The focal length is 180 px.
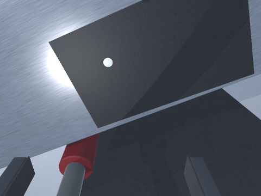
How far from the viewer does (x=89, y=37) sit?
1.147 ft

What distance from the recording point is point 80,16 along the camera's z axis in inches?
13.10

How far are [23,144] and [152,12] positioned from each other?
0.434 meters

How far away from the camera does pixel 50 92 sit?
0.397 metres

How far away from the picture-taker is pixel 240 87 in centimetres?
119.3

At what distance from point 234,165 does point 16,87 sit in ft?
2.280

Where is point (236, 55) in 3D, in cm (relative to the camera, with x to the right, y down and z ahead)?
(21.7, -8.6, 38.0)

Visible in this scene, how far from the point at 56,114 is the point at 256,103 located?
131.7 cm

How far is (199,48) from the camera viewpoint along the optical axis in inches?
14.53

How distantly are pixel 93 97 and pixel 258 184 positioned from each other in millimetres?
552

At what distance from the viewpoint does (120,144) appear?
0.961m

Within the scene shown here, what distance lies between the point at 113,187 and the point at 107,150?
0.782ft

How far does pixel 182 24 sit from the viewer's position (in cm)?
34.8

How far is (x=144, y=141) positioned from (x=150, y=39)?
0.642m

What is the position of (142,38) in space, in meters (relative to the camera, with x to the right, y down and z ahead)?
(0.022, -0.115, 0.355)

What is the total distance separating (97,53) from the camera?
364mm

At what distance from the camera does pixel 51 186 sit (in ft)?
5.037

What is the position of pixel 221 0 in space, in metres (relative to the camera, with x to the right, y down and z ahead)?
(0.162, -0.174, 0.333)

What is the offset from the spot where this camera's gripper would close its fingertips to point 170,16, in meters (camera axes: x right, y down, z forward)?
(0.086, -0.188, 0.238)
